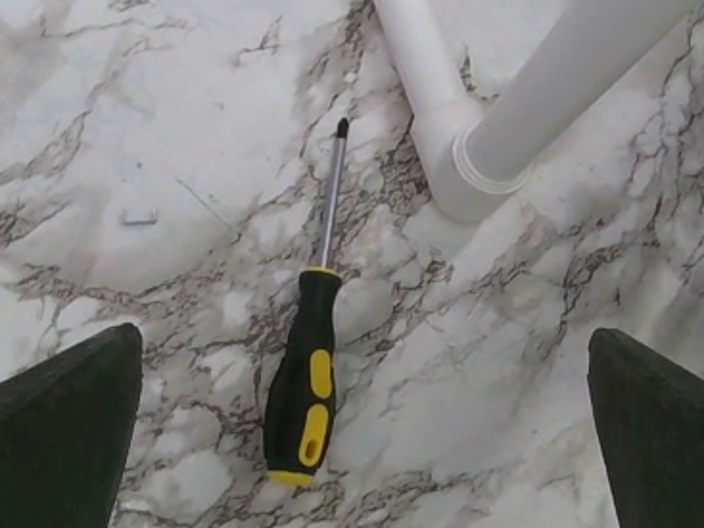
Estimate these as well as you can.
Prompt: What depth would a depth sensor at the camera report for pixel 181,27 (mm)? Return JSON.
Response: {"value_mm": 343}

Prompt: Tell me how far into the scene pixel 294,152 sits, measured from the camera. [mm] Return JSON.
Response: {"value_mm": 336}

Prompt: Tell me if pixel 649,490 is beyond 63 mm from the camera. Return JSON.
Response: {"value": true}

Prompt: What's the camera's distance to pixel 102,152 (mm)? Return JSON.
Response: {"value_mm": 323}

Prompt: Tell me if pixel 595,406 is farther away than pixel 371,256. Return JSON.
Response: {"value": false}

Prompt: What is the Euclidean distance between pixel 563,68 and pixel 595,406 (mm)? Return JSON.
Response: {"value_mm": 114}

Prompt: How far do you reckon pixel 649,490 is from pixel 371,256 (mm)? Return JSON.
Response: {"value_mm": 223}

Prompt: What's the distance from my viewpoint to pixel 563,68 (mm)? Return JSON.
Response: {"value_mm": 217}

